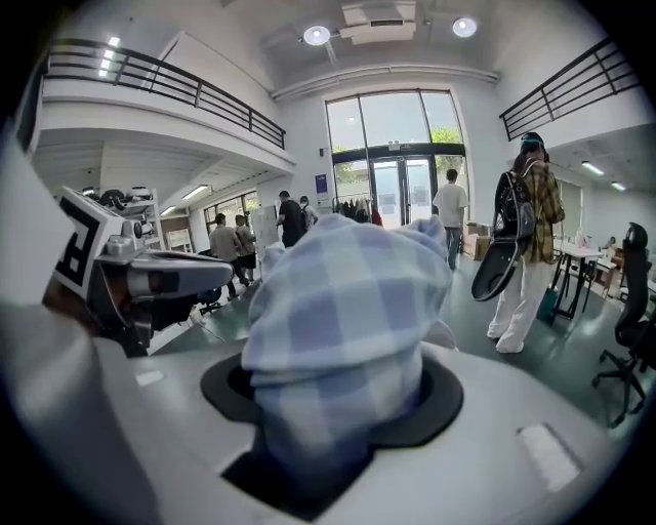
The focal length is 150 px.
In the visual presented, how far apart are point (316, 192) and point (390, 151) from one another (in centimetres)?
210.8

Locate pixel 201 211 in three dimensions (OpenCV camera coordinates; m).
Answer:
(-5.566, -2.076, 5.405)

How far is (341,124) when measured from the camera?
3307 millimetres

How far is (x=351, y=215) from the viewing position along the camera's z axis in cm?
349.3

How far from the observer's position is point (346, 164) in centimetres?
360.7

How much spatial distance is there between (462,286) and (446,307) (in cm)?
63.6

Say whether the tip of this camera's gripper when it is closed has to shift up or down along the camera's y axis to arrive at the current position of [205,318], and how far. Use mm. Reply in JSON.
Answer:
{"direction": "down", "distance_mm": 728}

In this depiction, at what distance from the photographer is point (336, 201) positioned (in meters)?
3.692

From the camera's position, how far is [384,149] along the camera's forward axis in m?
3.199

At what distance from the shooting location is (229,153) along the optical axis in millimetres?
1913

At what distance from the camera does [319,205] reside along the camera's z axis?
3.778 metres

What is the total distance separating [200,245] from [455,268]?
29.396 ft

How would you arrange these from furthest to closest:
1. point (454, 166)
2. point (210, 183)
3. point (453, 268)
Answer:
point (210, 183) > point (454, 166) > point (453, 268)

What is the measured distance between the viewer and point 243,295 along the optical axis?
7.494 feet

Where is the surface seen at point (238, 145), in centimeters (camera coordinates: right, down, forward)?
(-150.2, -187.9, 197.0)

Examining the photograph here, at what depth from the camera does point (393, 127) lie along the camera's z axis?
3.007 meters

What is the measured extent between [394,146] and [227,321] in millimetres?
4744

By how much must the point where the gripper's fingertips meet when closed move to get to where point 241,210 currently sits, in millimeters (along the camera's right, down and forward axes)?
(-3115, -1779, 4779)

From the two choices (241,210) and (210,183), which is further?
(241,210)

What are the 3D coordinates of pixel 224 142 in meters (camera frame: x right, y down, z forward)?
(-1.585, -1.778, 1.729)

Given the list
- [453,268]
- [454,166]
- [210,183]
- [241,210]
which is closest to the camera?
[453,268]

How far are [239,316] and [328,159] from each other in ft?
12.415

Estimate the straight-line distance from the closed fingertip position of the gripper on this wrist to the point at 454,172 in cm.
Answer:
318.2

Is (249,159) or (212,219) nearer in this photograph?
(249,159)

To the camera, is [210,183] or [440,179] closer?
[440,179]

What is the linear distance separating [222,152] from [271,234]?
2.380 m

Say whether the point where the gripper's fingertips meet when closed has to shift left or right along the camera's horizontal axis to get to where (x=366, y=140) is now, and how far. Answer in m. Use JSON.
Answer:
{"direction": "right", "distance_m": 0.925}
